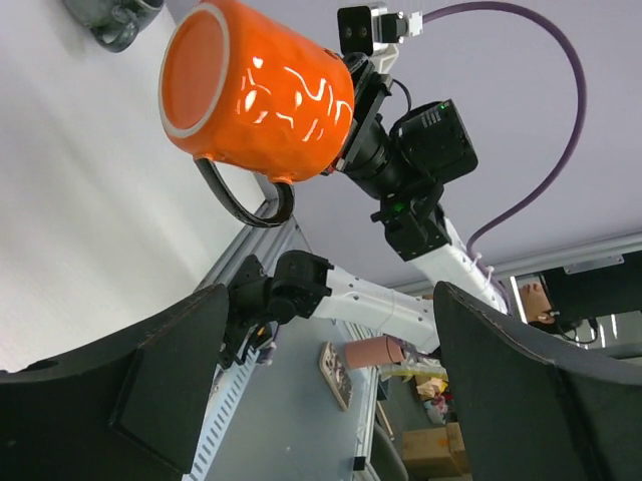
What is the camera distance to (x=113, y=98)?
47.5 centimetres

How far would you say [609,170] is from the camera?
68.4 centimetres

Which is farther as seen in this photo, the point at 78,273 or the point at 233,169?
the point at 233,169

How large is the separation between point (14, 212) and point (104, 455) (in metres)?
0.360

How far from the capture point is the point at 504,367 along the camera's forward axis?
0.087 metres

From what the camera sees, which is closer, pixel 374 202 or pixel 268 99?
pixel 268 99

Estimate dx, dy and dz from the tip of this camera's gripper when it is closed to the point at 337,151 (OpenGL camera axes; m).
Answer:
(0.006, 0.075, -0.097)

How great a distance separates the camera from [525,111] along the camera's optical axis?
65.4cm

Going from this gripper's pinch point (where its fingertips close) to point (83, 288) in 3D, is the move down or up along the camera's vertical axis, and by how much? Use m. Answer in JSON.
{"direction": "down", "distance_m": 0.027}

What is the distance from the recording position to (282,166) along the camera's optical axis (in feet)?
0.764

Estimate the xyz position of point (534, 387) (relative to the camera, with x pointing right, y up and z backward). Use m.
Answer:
(0.040, -0.028, -0.074)

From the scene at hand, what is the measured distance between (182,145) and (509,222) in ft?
2.343

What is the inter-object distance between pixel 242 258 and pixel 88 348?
555 millimetres

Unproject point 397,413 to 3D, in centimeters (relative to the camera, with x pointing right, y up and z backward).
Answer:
(67.6, -162.8, -368.3)

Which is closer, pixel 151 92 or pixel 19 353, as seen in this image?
pixel 19 353

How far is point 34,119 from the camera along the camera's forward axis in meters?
0.376

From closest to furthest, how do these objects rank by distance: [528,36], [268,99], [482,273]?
[268,99]
[482,273]
[528,36]

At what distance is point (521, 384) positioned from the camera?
3.12 inches

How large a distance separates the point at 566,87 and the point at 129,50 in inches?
25.93

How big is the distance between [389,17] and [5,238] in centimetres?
37.3

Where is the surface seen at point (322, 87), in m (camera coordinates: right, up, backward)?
(-0.002, 0.086, -0.220)

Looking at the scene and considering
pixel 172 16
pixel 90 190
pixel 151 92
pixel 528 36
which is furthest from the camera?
pixel 172 16

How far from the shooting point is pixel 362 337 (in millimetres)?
1054

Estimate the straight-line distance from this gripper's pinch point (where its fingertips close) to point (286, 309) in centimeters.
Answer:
38.1

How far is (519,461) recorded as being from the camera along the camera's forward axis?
81 mm

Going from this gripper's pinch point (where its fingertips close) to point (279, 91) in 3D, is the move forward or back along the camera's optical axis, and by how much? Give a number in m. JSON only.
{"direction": "forward", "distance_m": 0.053}

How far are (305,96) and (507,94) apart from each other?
21.93 inches
